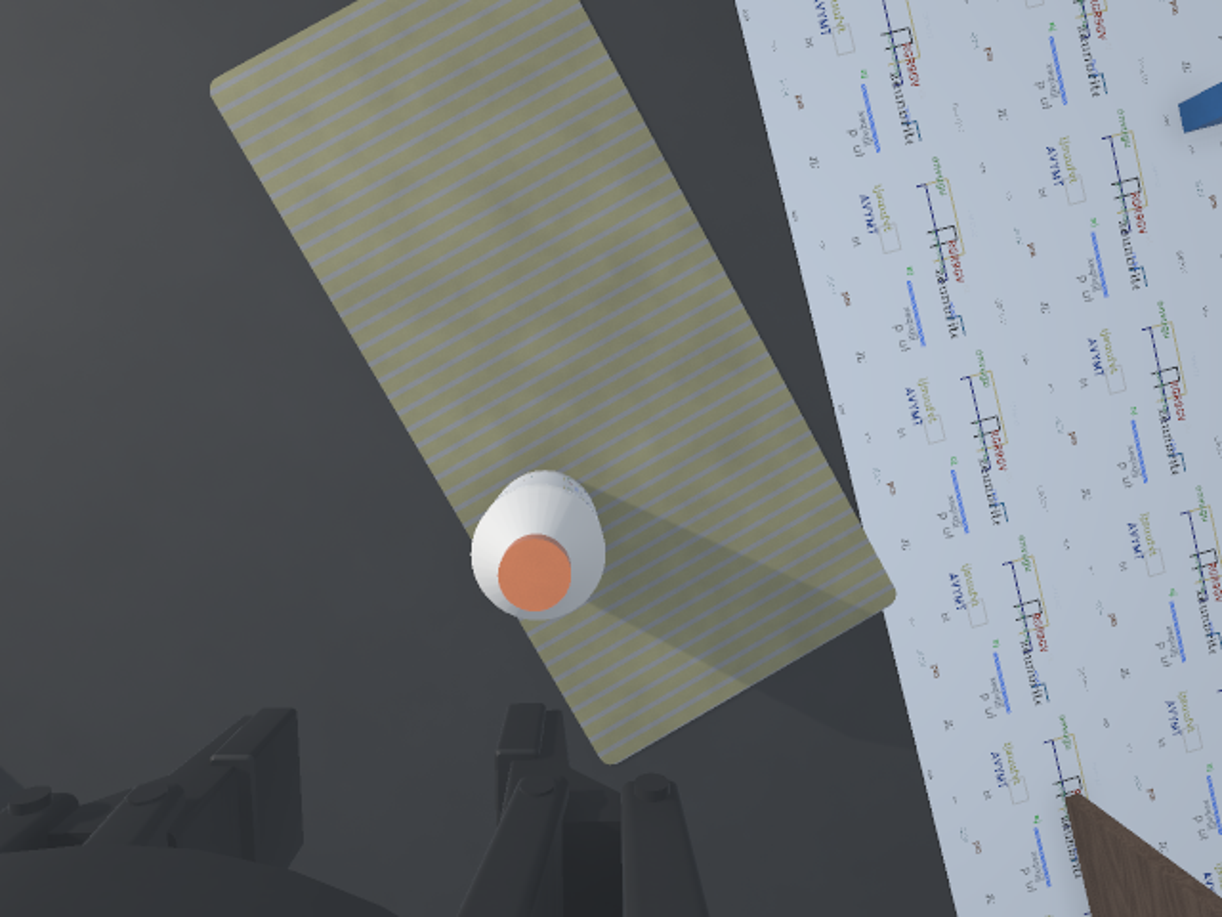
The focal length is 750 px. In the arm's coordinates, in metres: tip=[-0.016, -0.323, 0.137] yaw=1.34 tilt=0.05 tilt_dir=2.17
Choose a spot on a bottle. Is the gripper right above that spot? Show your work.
Bottle: at (537, 554)
Spot straight below the gripper: (501, 557)
Offset right in the image ≈ 0.017 m
Offset up in the image ≈ 0.004 m
Image right, in the arm's axes = (cos(yaw), sin(yaw)) = (cos(1.34), sin(1.34)) = (0.229, 0.973)
Image up, in the arm's axes = (-sin(yaw), cos(yaw)) = (-0.973, 0.229)
Move = offset right · image right + offset up · image up = 0.017 · (0.229, 0.973) + 0.004 · (-0.973, 0.229) = (0.000, 0.017) m
New position = tip + move = (-0.016, -0.323) + (0.000, 0.017) = (-0.016, -0.306) m
Length of the move = √(0.000² + 0.017²) = 0.017 m
Lined up (within 0.02 m)? 0.017 < 0.02, so yes
